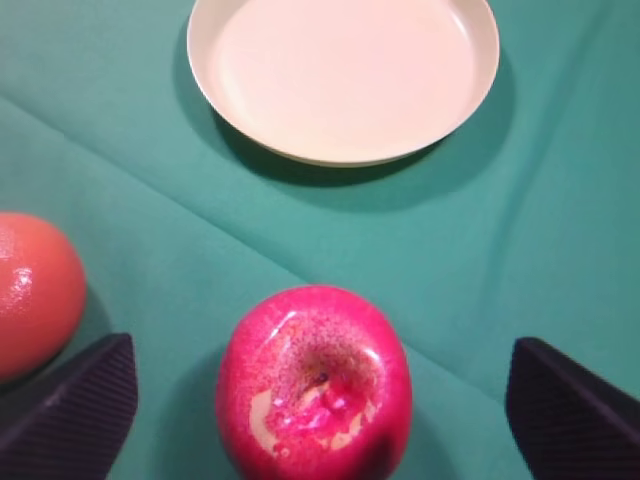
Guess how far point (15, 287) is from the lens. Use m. Roughly 0.201 m from the viewpoint.
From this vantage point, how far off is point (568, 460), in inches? 3.7 in from the camera.
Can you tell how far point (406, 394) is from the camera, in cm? Looks like 17.3 cm.
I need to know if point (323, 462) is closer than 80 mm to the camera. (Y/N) N
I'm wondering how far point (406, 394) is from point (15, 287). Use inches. Around 6.3 in.
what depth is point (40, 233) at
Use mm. Its depth is about 219 mm.
